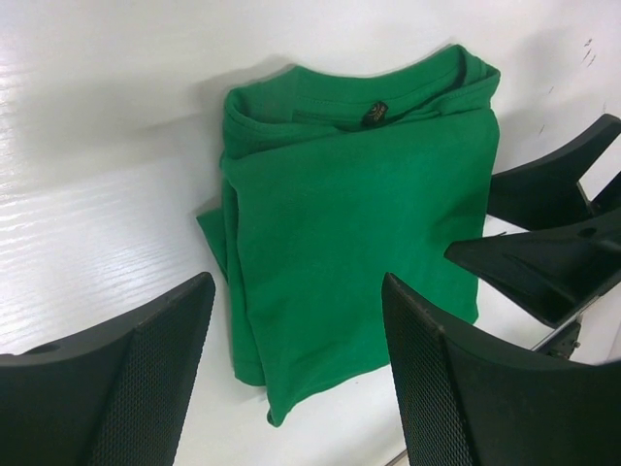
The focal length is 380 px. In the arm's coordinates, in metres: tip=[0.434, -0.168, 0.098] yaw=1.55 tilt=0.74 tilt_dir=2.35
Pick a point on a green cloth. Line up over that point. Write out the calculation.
Green cloth: at (337, 201)
Going straight down, the gripper lands at: (231, 227)
Offset right in the image: about 0.058 m
Offset up in the image: about 0.009 m
Image right, in the arm's axes = (cos(yaw), sin(yaw)) = (cos(1.55), sin(1.55)) = (0.021, 1.000)
Image up, in the arm's axes = (-sin(yaw), cos(yaw)) = (-1.000, 0.021)
Move = offset right * image right + offset up * image up = 0.058 * (0.021, 1.000) + 0.009 * (-1.000, 0.021) = (-0.008, 0.058) m
New position = tip + move = (0.434, -0.168) + (-0.008, 0.058) = (0.426, -0.110) m
Length of the move = sqrt((-0.008)^2 + 0.058^2) = 0.059 m
Lined up already (within 0.02 m)? 0.059 >= 0.02, so no
